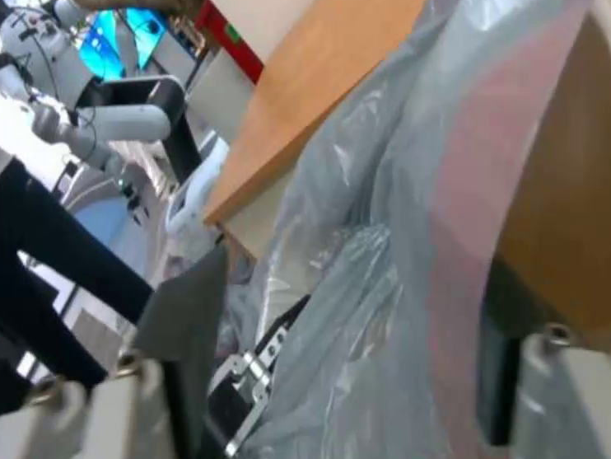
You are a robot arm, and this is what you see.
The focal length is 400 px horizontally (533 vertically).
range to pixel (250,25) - 0.797 m.
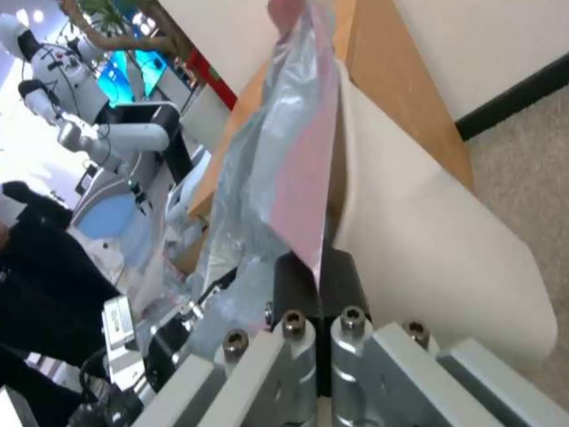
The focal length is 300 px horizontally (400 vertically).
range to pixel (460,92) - 0.733 m.
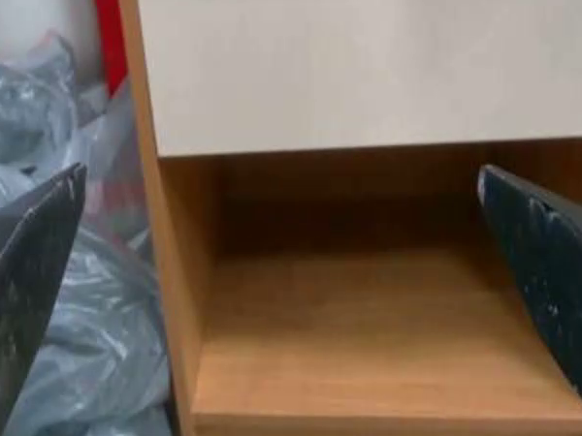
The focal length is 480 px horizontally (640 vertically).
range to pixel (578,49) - 0.315 m.
